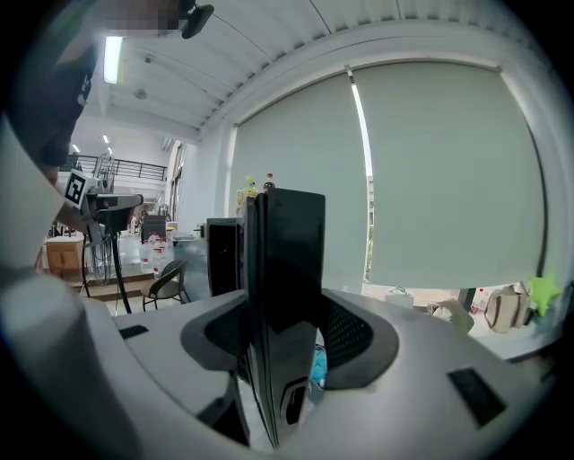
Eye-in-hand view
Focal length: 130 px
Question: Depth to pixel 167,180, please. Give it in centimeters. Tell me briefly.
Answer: Pixel 167,180 has a depth from the camera of 500.3 cm.

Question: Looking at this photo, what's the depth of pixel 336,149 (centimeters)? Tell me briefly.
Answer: Along the camera's viewing axis, pixel 336,149 is 100.4 cm out.

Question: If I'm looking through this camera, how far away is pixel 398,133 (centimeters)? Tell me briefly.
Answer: Relative to the camera, pixel 398,133 sits at a depth of 72.0 cm.

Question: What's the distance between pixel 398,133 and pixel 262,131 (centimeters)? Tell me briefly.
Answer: Pixel 398,133 and pixel 262,131 are 147.3 cm apart.

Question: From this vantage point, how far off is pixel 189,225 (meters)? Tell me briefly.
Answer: The range from the camera to pixel 189,225 is 2.402 m.

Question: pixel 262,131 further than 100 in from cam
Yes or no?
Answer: no

